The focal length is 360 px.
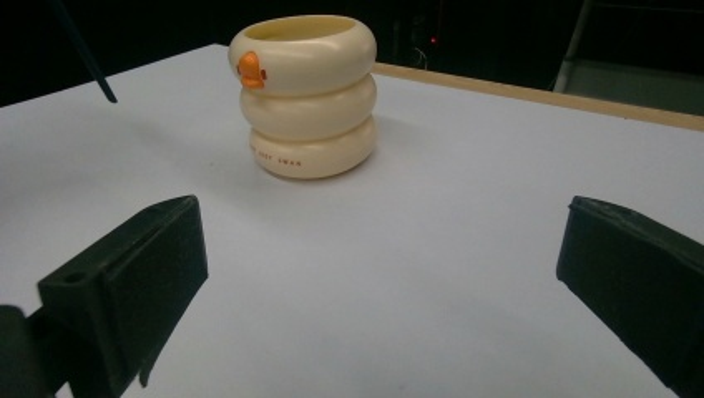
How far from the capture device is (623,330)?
73 mm

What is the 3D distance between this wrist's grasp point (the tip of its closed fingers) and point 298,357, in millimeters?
87

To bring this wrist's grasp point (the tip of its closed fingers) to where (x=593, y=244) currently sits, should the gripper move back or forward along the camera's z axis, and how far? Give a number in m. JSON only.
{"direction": "back", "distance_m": 0.034}

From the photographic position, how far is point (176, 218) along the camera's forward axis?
0.075 meters

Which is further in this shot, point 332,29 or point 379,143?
point 379,143

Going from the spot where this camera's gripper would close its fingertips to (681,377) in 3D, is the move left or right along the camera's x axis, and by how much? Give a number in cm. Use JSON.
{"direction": "right", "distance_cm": 4.9}

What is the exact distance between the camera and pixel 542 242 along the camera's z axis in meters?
0.210

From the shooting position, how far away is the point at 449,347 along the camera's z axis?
16.2cm

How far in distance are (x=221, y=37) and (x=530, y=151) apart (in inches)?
47.97

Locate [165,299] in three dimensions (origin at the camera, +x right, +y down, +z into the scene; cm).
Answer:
(-3.7, 2.0, 7.1)

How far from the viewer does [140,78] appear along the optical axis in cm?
48.4

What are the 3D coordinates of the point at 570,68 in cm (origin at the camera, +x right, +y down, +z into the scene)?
(85.5, -50.8, 139.9)

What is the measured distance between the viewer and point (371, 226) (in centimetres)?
22.9

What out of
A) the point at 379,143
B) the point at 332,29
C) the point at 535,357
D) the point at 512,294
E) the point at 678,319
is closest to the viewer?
the point at 678,319

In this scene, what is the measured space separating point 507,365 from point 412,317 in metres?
0.045

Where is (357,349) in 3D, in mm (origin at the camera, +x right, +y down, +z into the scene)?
(3, 68, 163)

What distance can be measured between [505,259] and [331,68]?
0.496 feet

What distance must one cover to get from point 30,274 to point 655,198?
1.287 ft

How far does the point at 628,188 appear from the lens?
0.247 meters

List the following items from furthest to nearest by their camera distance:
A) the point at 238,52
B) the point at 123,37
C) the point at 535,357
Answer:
1. the point at 123,37
2. the point at 238,52
3. the point at 535,357

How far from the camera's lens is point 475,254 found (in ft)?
0.674

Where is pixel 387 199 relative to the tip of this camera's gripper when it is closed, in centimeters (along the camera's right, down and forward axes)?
(1.6, -0.6, 13.8)

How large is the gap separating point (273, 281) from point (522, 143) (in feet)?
0.760

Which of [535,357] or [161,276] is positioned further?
[535,357]

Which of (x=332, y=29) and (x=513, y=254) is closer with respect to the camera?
(x=513, y=254)

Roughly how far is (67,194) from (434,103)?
336mm

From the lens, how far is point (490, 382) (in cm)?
14.9
